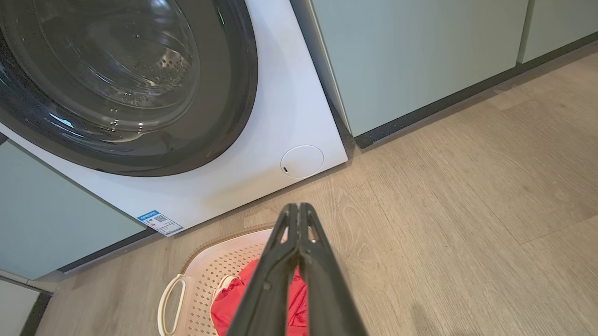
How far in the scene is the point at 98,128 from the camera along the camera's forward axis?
19.13 inches

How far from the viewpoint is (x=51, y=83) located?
42.6 cm

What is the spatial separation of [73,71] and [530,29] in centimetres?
93.2

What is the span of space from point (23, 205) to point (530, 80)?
1352mm

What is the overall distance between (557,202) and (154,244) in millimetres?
1040

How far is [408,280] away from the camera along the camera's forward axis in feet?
1.51

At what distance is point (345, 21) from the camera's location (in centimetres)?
44.9

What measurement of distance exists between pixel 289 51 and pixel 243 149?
238mm

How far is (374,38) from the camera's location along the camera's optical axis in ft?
1.57

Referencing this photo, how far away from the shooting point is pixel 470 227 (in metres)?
0.48

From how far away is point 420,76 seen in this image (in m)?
0.56

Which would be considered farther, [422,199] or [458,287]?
[422,199]

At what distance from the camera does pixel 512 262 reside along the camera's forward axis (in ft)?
1.36

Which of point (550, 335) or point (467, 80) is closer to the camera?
point (550, 335)

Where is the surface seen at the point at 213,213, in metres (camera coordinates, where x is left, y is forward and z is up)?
(0.251, 0.721, -0.133)

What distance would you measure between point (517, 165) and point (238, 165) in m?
0.61

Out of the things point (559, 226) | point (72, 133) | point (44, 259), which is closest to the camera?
point (559, 226)

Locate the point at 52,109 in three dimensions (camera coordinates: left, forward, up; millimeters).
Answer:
(461, 440, 110)

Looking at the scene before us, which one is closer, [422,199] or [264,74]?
[264,74]

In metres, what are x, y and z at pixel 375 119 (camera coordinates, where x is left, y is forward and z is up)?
(-0.186, 0.610, 0.119)

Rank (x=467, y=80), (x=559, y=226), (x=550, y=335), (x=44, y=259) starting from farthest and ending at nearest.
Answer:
(x=44, y=259)
(x=467, y=80)
(x=559, y=226)
(x=550, y=335)

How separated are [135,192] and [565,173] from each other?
0.94 metres

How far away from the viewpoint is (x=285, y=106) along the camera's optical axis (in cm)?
52.3
